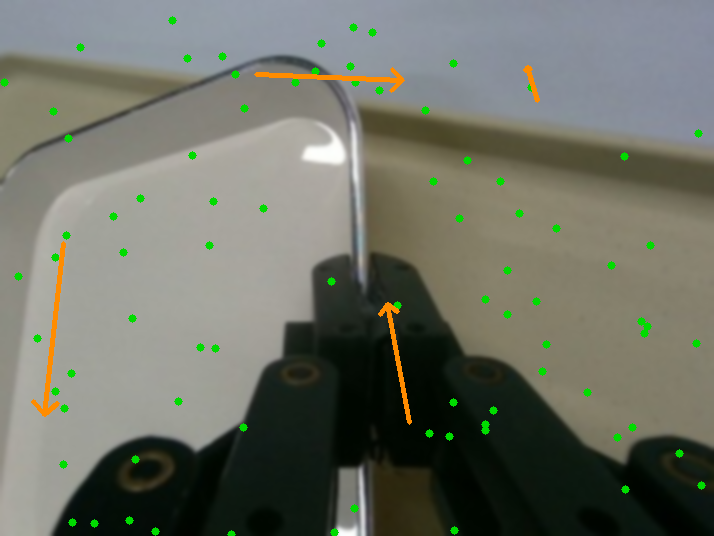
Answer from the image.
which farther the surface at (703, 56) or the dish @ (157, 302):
The dish @ (157, 302).
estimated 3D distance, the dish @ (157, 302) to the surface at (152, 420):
0.039 m.
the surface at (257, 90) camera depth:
0.141 m.
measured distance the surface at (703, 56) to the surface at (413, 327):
0.101 m.
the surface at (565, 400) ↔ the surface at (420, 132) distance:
0.075 m.
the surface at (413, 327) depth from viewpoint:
0.078 m.
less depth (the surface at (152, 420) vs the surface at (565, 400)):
The surface at (565, 400).
